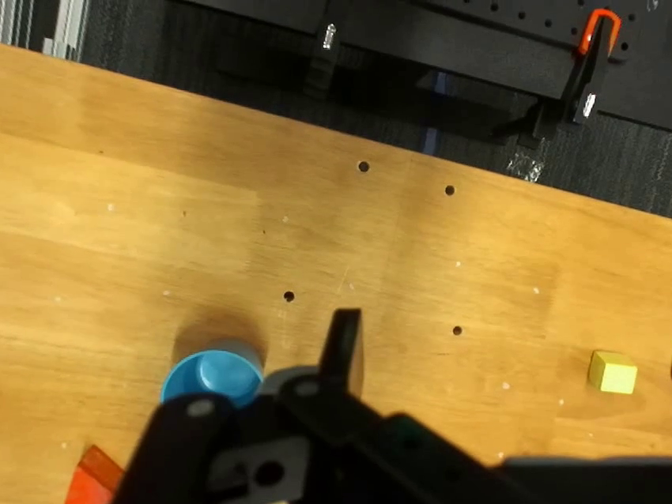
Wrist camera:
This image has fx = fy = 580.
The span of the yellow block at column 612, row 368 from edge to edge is 4.6 cm.
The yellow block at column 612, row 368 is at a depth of 57.0 cm.
